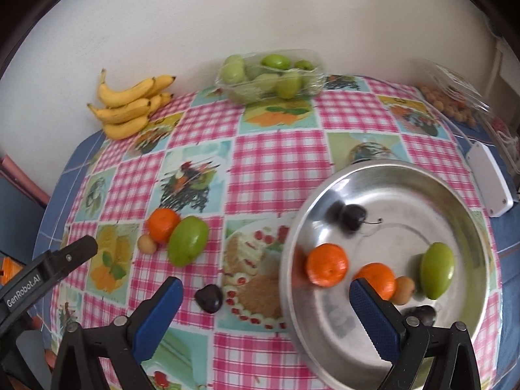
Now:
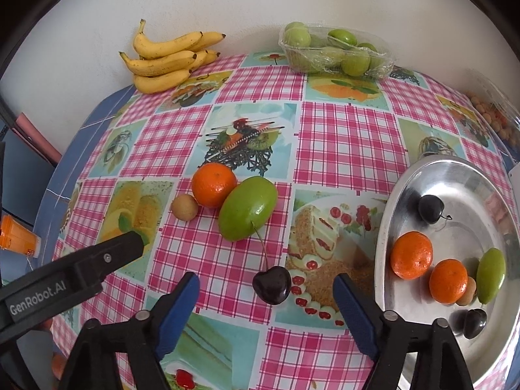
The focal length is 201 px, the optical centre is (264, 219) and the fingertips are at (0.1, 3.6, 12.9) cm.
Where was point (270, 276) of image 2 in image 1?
[204, 292]
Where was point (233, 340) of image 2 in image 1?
[190, 344]
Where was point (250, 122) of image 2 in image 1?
[193, 165]
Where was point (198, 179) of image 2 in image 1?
[151, 222]
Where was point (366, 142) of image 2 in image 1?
[291, 165]
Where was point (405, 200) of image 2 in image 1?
[320, 214]
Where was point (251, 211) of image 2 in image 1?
[186, 244]
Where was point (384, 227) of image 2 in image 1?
[288, 244]
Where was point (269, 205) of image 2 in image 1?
[201, 238]
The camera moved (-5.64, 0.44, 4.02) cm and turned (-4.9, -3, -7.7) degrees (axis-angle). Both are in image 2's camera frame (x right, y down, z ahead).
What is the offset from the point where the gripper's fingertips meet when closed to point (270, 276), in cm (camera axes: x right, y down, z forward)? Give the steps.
In image 1: (204, 292)
Lens distortion: too large to triangulate
Estimated depth ~ 13.4 cm
Right of the camera = (x - centre x) * depth / focal length = (270 - 264) * 13.4 / 201 = 0.4 cm
Down from the camera = (y - centre y) * depth / focal length = (276 - 219) * 13.4 / 201 = 3.8 cm
From the fingertips = (right, down, depth) - fingertips = (0.4, 3.8, 13.4) - (0.1, 3.6, 12.9) = (0.3, 0.2, 0.5) cm
Between the fingers? yes
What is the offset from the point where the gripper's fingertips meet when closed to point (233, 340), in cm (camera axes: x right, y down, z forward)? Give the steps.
In image 1: (190, 344)
Lens distortion: too large to triangulate
Estimated depth ~ 13.8 cm
Right of the camera ~ -2.5 cm
Down from the camera ~ 9.7 cm
From the fingertips = (right, down, depth) - fingertips = (-2.5, 9.7, 13.8) - (0.1, 3.6, 12.9) = (-2.6, 6.1, 0.9) cm
Between the fingers? no
